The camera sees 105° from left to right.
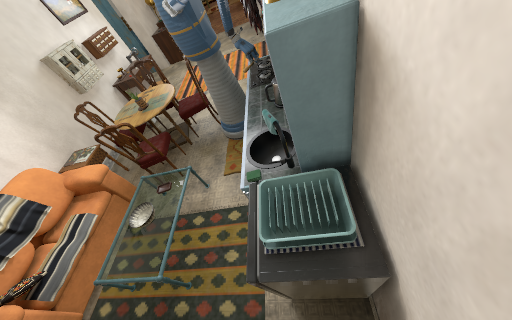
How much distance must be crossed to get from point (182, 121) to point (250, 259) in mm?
3250

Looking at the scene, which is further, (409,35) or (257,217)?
(257,217)

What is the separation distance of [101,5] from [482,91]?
6.79m

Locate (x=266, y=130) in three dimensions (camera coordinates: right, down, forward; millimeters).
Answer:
(82, -231, 1561)

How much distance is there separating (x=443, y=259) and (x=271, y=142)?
4.340ft

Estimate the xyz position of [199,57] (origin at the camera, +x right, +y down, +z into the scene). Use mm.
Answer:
(-567, -1028, 1999)

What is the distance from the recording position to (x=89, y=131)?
127.35 inches

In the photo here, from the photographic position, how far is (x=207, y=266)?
6.160 ft

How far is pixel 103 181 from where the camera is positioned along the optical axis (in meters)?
2.39

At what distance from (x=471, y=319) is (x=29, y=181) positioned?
3.33 meters

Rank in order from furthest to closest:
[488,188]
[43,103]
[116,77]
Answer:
1. [116,77]
2. [43,103]
3. [488,188]

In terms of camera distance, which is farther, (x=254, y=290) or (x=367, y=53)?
(x=254, y=290)

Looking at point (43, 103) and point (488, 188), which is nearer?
point (488, 188)

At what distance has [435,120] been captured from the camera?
1.107 ft

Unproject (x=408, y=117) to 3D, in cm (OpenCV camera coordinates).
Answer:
(32.1, -8.9, 41.9)

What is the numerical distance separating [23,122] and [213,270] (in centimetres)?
298.9

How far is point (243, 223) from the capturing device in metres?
2.02

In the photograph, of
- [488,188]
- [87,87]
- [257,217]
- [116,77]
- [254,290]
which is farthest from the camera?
[116,77]

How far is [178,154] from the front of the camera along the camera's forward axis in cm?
308.6

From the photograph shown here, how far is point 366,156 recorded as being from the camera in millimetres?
778

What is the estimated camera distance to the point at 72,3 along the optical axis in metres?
3.37

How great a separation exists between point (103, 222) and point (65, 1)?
3.71m

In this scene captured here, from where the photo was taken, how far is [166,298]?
182.1cm
